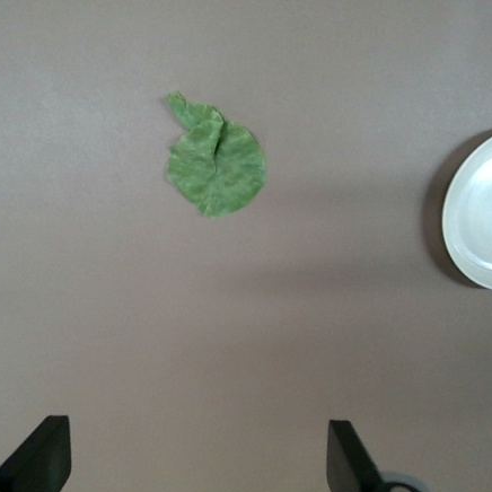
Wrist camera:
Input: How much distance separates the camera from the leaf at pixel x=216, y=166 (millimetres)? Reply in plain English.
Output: 503 mm.
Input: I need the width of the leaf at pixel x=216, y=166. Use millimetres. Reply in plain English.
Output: Best guess: 106 mm.
